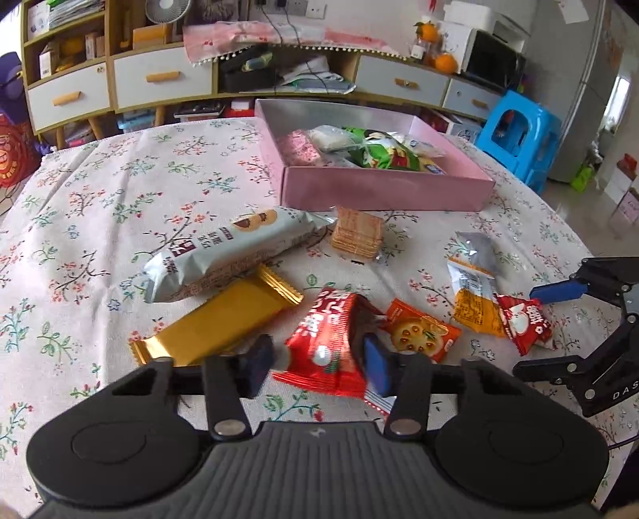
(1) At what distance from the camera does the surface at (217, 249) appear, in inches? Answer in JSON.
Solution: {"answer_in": 6.9}
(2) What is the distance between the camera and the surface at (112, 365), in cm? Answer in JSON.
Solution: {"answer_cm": 13.9}
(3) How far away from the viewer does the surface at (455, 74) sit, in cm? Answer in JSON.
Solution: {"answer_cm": 106.0}
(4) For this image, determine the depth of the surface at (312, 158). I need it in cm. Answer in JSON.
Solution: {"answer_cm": 25.0}
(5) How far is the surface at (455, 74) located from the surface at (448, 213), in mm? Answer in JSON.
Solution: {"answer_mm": 1256}
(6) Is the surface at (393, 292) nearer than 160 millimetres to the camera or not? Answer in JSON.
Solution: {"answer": false}
